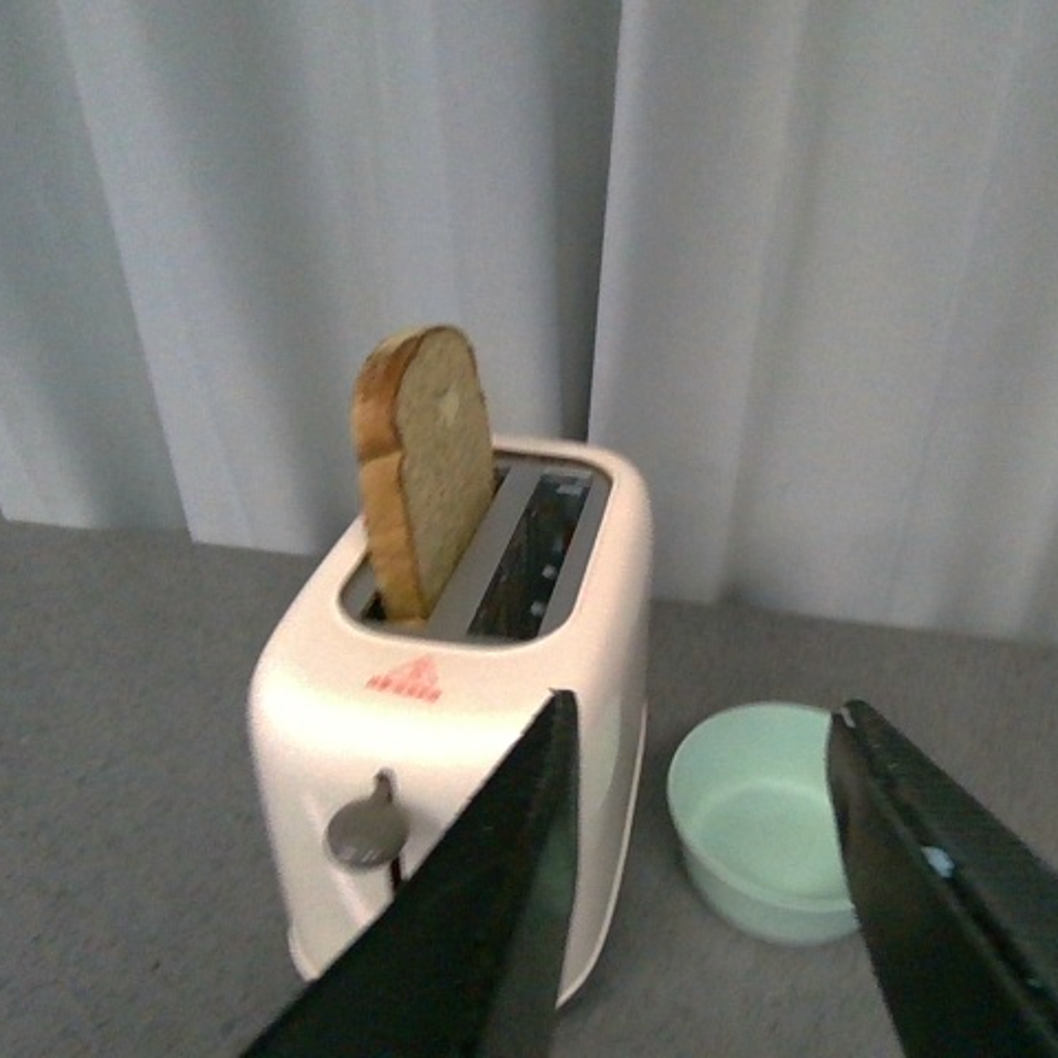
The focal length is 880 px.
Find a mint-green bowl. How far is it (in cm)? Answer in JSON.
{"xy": [746, 783], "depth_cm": 46.5}
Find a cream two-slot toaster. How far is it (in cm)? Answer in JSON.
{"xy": [373, 710], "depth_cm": 27.7}
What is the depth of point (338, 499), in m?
0.638
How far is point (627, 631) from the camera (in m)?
0.347
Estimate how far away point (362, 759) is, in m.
0.274
